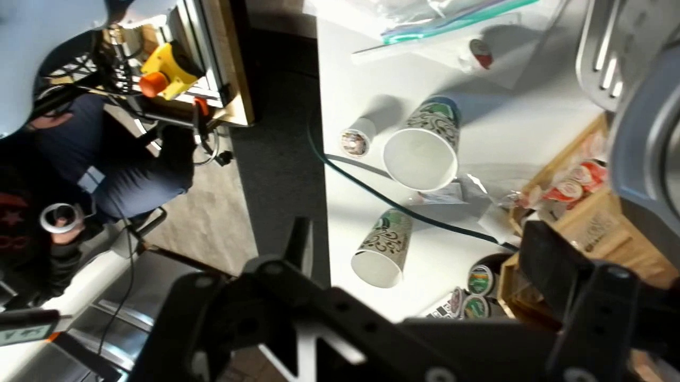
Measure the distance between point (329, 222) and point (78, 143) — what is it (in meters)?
1.045

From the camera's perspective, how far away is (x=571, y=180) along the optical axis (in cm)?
47.0

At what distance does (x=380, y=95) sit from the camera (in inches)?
21.48

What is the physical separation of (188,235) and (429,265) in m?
2.266

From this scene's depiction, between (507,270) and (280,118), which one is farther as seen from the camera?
(280,118)

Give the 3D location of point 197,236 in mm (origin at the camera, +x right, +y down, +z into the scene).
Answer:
(-969, 297, 2594)

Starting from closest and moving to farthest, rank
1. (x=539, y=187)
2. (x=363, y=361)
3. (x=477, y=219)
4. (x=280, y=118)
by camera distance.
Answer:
(x=363, y=361)
(x=539, y=187)
(x=477, y=219)
(x=280, y=118)

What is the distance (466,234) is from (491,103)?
0.701 ft

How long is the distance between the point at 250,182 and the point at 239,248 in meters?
0.719

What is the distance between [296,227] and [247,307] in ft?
0.134

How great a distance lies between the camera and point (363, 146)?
0.556 meters

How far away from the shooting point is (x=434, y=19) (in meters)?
0.441

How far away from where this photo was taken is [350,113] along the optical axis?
1.918 feet

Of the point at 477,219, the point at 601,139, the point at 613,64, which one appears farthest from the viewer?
the point at 477,219

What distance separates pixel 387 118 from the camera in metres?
0.564

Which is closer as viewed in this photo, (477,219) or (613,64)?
(613,64)

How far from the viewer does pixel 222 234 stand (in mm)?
2454

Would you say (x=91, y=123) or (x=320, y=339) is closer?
(x=320, y=339)

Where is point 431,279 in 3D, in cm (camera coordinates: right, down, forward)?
(16.7, 16.6, 73.7)

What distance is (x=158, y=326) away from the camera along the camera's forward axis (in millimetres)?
90

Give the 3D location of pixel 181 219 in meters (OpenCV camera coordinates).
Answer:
(-1.048, 0.179, 2.530)

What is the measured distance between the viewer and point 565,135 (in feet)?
1.572

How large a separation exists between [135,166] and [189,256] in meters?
1.578
